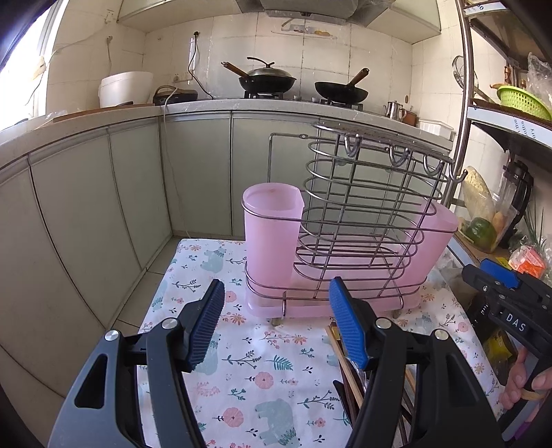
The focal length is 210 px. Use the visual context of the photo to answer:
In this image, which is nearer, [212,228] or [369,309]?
[369,309]

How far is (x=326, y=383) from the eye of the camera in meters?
0.188

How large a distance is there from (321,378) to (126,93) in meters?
1.285

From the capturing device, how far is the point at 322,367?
20.8cm

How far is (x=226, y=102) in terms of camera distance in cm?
80.0

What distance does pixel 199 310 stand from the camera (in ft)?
0.273

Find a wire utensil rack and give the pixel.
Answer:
(358, 220)

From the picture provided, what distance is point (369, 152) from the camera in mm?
895

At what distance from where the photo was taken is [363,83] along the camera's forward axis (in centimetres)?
115.0

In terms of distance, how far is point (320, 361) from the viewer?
8.46 inches

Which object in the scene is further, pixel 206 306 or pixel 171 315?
pixel 171 315

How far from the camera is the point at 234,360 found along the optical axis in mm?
210

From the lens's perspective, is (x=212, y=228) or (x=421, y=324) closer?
(x=421, y=324)

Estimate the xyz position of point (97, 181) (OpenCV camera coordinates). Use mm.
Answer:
(-605, -155, 518)

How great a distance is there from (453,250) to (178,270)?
70.1 cm

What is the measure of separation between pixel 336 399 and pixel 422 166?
1132mm

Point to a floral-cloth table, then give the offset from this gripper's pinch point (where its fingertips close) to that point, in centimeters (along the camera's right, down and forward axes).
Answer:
(248, 362), offset (-3.2, 12.3, 8.1)

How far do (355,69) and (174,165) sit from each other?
1.338 metres

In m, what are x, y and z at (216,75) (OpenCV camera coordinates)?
(-0.419, -1.061, 1.164)
